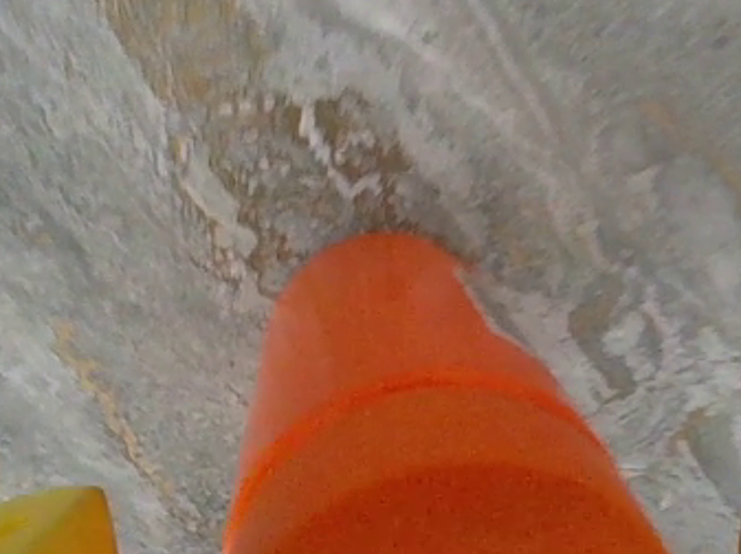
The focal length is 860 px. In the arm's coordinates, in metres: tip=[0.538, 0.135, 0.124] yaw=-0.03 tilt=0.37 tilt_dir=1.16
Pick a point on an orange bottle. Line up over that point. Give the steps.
Orange bottle: at (447, 548)
Spot straight below the gripper: (428, 521)
Offset right in the picture ≈ 0.000 m
Offset up in the picture ≈ 0.002 m
Picture right, in the arm's axes = (cos(yaw), sin(yaw)) = (cos(-0.03), sin(-0.03)) = (1.000, -0.030)
Picture up, in the arm's axes = (-sin(yaw), cos(yaw)) = (0.030, 1.000)
Move = offset right * picture right + offset up * picture up = 0.000 * (1.000, -0.030) + 0.002 * (0.030, 1.000) = (0.000, 0.002) m
Target = tip + move = (0.538, 0.135) + (0.000, 0.002) = (0.538, 0.137) m
Length of the move = sqrt(0.000^2 + 0.002^2) = 0.002 m
Already lined up (within 0.02 m)? 0.002 < 0.02, so yes
